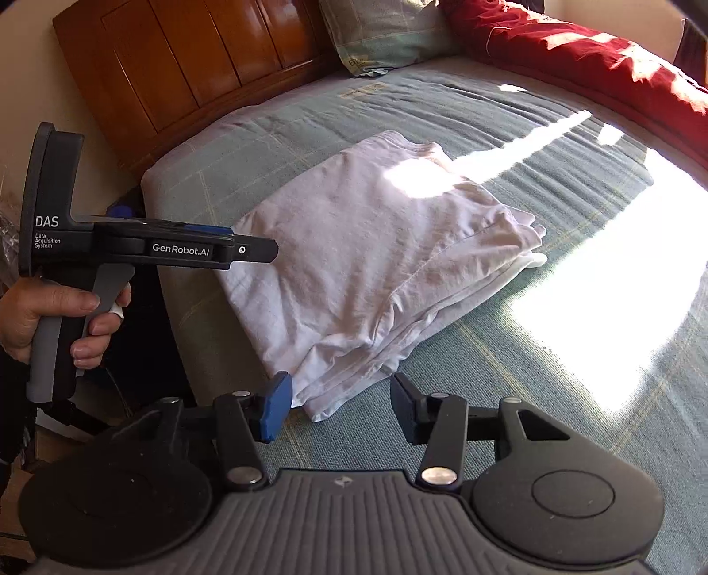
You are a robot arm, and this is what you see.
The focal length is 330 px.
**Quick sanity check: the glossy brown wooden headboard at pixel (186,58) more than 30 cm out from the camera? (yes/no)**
yes

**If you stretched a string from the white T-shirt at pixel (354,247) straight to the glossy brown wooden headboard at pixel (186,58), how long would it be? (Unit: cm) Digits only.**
74.9

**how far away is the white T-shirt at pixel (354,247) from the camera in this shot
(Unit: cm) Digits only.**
27.5

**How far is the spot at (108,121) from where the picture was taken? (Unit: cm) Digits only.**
56.8

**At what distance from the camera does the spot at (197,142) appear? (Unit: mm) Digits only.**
641

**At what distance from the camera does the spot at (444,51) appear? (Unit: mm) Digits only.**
746

